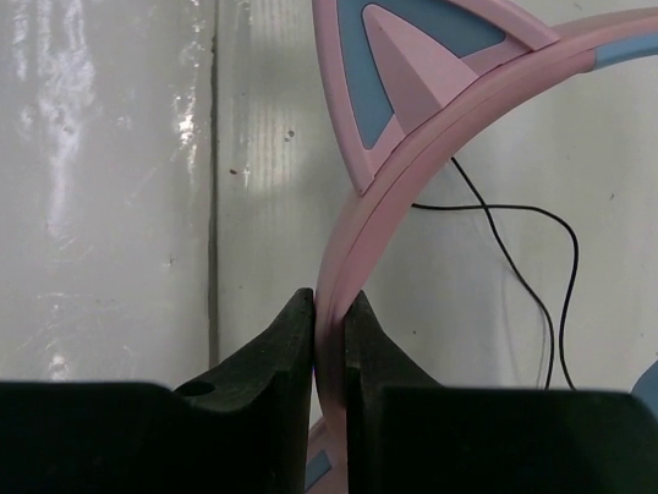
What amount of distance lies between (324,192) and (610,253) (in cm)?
24.0

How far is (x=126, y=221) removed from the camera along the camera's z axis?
278 millimetres

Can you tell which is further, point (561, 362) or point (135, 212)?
point (561, 362)

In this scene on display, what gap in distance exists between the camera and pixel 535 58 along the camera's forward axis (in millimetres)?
96

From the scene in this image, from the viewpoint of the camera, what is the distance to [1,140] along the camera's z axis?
0.26 metres

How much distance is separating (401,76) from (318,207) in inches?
8.26

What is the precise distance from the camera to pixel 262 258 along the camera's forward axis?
0.30 meters

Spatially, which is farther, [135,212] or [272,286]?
[272,286]

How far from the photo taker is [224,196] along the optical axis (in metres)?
0.29

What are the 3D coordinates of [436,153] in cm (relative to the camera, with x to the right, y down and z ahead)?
(2.4, -2.1, 10.5)

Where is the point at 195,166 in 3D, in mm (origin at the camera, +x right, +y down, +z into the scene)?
(-79, -48, 288)

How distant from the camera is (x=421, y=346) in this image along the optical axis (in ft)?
1.09

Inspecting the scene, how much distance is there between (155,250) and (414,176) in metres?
0.21

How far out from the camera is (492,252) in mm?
344

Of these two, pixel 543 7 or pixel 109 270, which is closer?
pixel 109 270

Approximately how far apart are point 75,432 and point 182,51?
0.29 meters

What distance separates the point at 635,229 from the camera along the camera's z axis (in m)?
0.38

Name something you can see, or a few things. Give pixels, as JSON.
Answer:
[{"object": "pink band", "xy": [437, 105]}]
